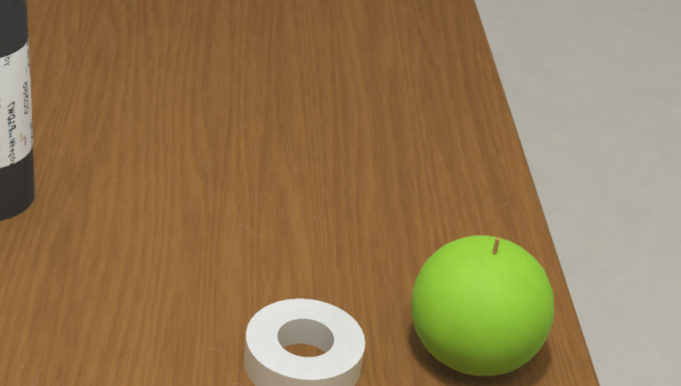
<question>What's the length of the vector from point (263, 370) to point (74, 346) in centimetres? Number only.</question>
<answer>10.9</answer>
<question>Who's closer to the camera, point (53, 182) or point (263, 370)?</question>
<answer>point (263, 370)</answer>
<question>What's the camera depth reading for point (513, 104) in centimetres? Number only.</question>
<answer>224.7</answer>
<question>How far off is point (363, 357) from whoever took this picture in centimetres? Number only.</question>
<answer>66.3</answer>
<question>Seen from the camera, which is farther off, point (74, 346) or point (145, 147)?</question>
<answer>point (145, 147)</answer>
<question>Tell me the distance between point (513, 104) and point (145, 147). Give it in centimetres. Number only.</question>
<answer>149.2</answer>
